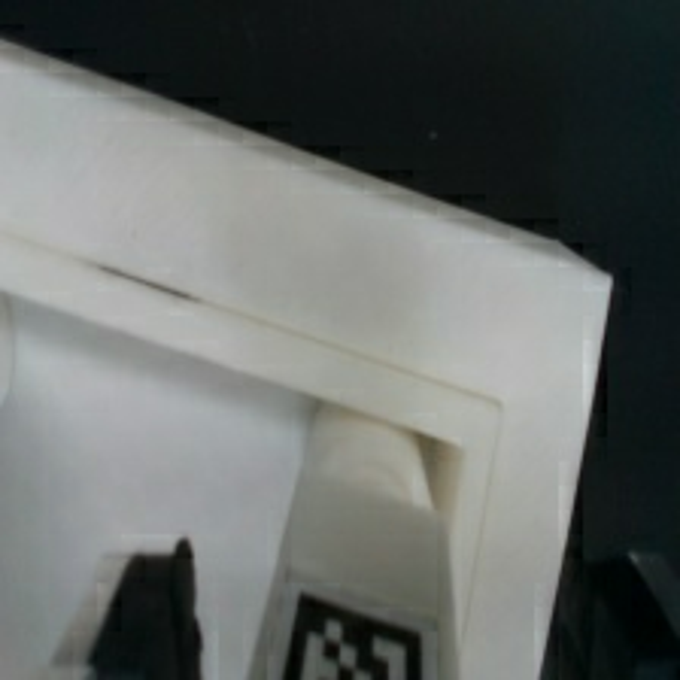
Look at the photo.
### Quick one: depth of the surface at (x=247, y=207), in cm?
About 10.3cm

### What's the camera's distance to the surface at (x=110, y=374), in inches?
About 5.3in

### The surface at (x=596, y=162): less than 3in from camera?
No

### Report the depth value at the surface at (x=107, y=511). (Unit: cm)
About 14.0cm

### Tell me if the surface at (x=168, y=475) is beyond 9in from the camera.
No

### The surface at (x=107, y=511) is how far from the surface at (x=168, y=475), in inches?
About 0.7in

